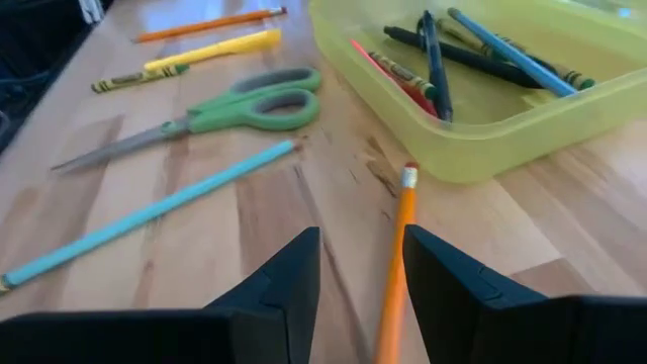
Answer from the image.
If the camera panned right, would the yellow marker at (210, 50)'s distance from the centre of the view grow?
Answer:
yes
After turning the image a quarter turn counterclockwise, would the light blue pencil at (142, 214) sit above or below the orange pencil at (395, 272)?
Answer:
below
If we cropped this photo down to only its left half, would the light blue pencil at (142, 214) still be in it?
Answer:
yes
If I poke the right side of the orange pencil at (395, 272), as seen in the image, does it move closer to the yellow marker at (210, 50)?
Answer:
yes
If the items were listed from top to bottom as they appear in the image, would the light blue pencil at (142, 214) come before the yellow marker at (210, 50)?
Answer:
no
